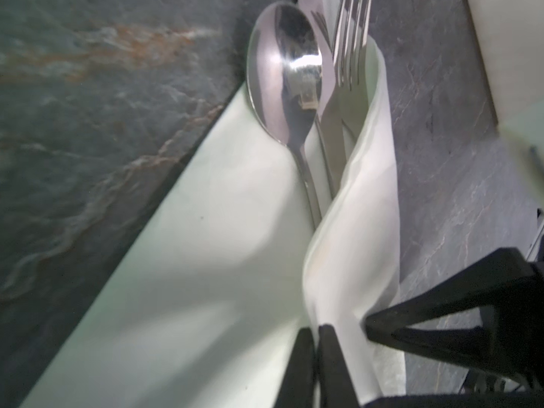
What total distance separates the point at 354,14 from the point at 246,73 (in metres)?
0.076

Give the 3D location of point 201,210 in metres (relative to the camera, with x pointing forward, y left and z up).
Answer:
(0.095, 0.024, -0.002)

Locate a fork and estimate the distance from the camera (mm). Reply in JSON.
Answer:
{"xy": [352, 33], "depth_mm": 117}

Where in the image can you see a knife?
[326, 104]

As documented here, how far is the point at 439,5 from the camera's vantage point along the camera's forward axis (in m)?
0.168

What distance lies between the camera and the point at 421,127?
0.543ft

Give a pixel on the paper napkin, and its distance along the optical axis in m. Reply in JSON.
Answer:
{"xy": [198, 288], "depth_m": 0.097}

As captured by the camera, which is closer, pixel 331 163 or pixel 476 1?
pixel 331 163

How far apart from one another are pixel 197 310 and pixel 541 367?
15.0 cm

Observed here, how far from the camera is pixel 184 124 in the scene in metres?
0.091

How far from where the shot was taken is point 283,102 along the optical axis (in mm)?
97

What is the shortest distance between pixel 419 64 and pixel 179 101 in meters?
0.159

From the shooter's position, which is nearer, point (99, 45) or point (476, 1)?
point (99, 45)

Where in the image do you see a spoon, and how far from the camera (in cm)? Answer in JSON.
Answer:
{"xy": [284, 68], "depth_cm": 9.2}

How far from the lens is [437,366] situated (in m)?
0.203

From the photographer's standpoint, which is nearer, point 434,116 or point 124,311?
point 124,311

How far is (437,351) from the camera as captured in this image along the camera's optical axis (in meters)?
0.122

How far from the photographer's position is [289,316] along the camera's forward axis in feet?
0.387

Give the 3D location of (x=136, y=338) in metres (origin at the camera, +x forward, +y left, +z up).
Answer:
(0.089, 0.041, -0.039)

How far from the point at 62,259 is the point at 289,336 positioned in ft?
0.287

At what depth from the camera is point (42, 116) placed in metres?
0.074
